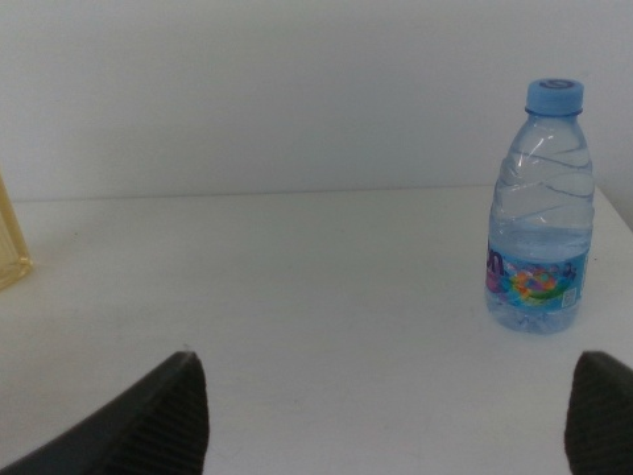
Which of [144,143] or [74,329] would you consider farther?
[144,143]

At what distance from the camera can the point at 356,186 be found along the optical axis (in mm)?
653

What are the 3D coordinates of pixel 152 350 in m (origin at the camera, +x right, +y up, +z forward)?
(-0.114, -0.078, 0.424)

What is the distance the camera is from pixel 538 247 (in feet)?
1.19

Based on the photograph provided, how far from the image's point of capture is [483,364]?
384 millimetres

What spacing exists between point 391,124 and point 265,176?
0.487ft

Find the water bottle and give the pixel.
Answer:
[540, 213]

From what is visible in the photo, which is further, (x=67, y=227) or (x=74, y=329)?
(x=67, y=227)

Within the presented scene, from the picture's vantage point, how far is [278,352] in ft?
1.35

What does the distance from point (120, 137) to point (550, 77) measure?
446 millimetres

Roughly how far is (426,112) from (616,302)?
268mm

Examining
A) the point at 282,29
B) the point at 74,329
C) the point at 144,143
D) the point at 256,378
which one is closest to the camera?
the point at 256,378

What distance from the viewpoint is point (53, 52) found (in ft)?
2.01

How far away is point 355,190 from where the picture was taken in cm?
65.2

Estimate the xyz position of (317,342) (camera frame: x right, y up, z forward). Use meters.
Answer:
(0.001, -0.073, 0.417)

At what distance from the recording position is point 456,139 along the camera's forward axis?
2.009 ft

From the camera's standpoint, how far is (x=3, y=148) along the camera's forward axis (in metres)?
0.67

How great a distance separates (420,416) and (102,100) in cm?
46.9
